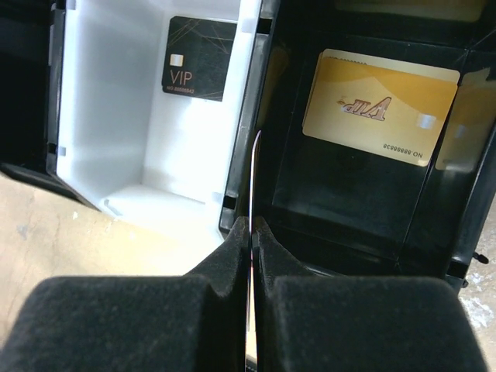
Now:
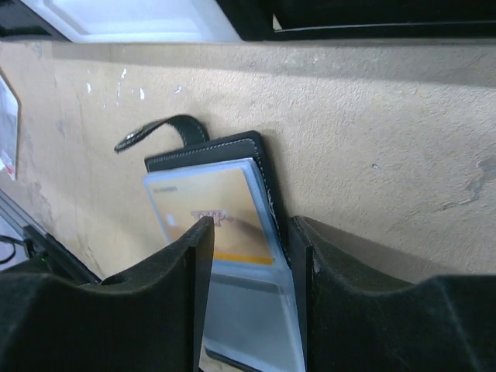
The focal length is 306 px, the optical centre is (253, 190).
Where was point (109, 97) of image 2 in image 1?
[96, 228]
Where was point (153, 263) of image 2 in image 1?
on the gripper
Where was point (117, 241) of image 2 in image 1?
hidden
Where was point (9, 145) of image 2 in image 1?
out of view
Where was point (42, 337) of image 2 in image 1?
on the gripper
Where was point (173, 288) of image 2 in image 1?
on the gripper
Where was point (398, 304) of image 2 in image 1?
on the gripper
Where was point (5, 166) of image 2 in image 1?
out of view
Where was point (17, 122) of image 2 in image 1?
out of view
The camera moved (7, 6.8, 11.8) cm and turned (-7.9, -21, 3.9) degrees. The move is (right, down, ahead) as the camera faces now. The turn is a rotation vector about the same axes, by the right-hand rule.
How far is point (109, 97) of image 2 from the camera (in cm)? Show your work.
Match in image 1: (96, 228)
Lens distortion: small
With the camera's turn undone = (96, 228) rotated by (7.9, 21, -3.9) degrees = (222, 189)
Shift in x = 222 - 109 = 113 px
Pixels from centre = 222 - 253 = -31 px
Depth = (focal length * move right - pixels from centre * move ahead) / shift = (306 * 7 - (-31) * 11.8) / 113 = (2142 - (-365.8)) / 113 = 2507.8 / 113 = 22.2 cm
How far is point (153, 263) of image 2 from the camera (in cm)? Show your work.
Match in image 1: it moves with the camera, so can't triangulate
Estimated depth ≈ 8.9 cm
